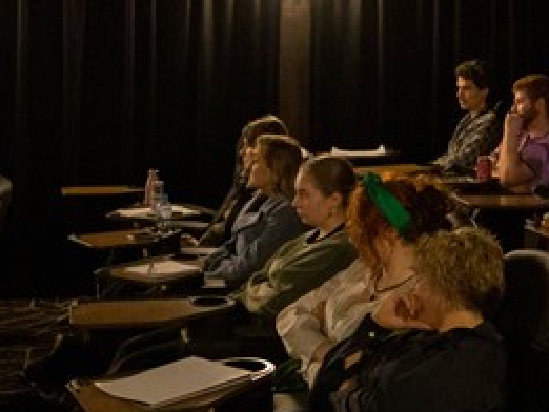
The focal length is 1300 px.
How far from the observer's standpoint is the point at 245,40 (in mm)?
9149

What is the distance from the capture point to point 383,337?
3009 millimetres

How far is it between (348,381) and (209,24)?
20.7 ft

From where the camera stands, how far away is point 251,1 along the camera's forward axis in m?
9.11

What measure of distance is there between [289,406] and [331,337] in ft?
0.86

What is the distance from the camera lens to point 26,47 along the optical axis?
8.78m

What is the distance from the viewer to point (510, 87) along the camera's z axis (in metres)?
9.52

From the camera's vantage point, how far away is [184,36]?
9.02 meters

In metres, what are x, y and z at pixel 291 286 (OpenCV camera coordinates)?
(0.06, 0.26, 4.26)

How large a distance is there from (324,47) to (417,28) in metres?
0.72

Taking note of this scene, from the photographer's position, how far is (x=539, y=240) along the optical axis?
227 inches

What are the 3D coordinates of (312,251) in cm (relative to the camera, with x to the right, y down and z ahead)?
(13, 15, 428)

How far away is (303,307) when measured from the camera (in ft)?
13.0

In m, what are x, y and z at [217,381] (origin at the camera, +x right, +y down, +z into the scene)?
(-0.13, 0.42, 3.15)

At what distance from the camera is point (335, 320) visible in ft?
12.3

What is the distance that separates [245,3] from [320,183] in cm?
497
